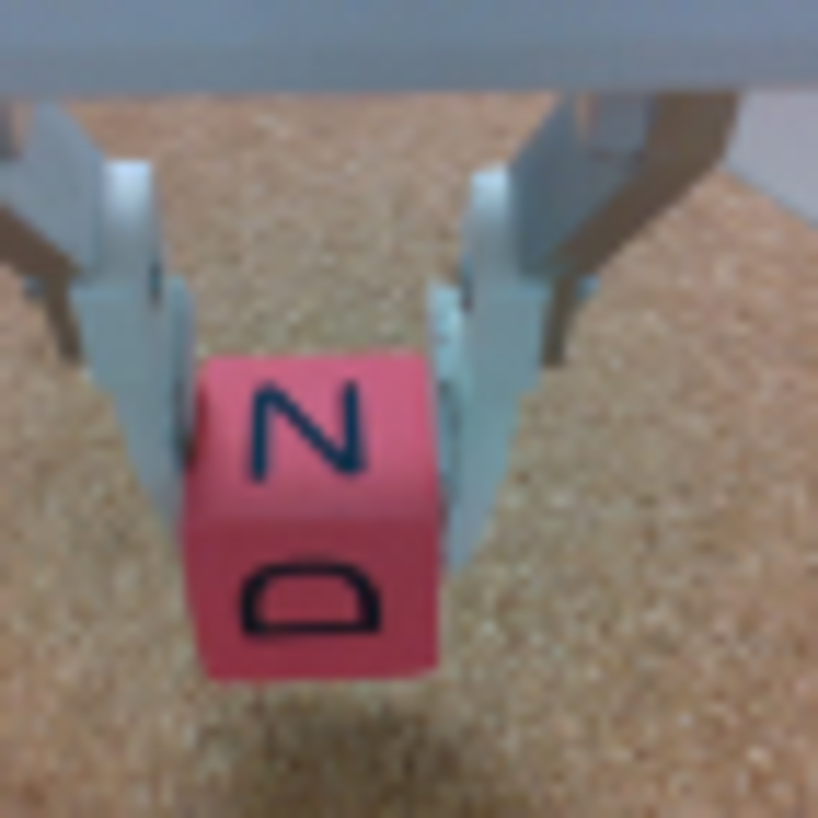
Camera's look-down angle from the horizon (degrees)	42
